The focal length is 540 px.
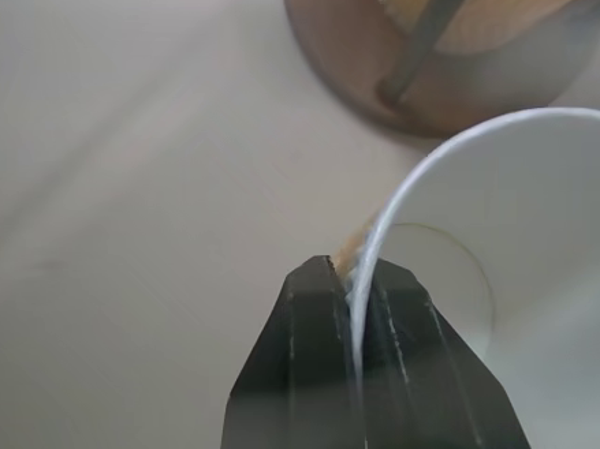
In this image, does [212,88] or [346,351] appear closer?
[346,351]

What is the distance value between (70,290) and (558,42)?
0.575 feet

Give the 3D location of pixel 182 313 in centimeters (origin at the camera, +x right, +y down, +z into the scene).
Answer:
(-3.6, 2.7, 16.5)

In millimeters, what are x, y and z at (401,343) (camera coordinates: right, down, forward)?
(12, 15, 66)

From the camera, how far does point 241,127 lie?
17.2cm

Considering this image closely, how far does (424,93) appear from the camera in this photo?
0.563 ft

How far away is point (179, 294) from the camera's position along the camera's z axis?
0.544 ft

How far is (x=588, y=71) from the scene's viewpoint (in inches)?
7.01

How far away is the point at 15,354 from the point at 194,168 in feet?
0.26

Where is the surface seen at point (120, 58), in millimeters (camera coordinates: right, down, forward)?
(-57, -53, 170)

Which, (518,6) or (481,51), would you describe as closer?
(518,6)

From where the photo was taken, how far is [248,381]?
65mm

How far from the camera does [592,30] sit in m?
0.18

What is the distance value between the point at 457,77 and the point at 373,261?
11.8 cm

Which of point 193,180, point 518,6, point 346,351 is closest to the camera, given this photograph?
point 346,351

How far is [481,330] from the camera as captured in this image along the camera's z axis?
0.14 meters

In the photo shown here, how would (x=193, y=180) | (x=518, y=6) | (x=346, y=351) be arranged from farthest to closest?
(x=193, y=180)
(x=518, y=6)
(x=346, y=351)

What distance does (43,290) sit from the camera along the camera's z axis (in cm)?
16.2

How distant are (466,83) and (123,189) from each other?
4.48 inches

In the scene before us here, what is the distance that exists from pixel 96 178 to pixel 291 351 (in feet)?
0.40

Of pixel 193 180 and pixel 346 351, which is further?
pixel 193 180

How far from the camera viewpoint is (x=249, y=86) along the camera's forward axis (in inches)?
6.82
